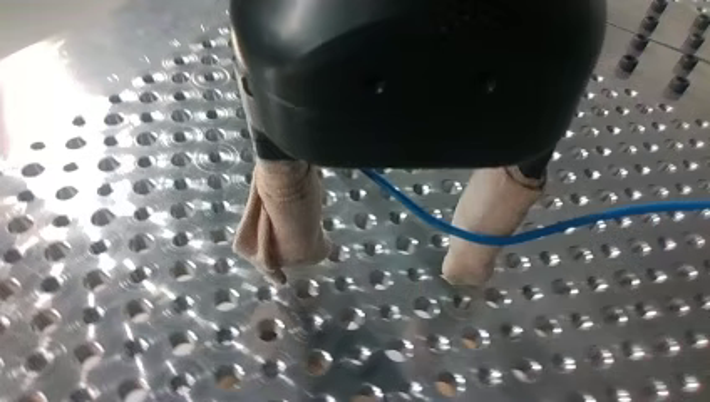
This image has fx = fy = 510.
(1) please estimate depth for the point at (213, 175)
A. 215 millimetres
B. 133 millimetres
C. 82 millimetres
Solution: A
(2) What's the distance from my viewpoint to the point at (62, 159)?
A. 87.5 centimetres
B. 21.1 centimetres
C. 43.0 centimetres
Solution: B
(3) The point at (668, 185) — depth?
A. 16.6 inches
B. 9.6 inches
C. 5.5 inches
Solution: B
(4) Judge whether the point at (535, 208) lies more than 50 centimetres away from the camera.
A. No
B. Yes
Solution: A
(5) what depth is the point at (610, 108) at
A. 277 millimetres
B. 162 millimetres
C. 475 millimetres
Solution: A
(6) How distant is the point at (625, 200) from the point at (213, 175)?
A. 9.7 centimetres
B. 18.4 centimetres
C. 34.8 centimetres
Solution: B
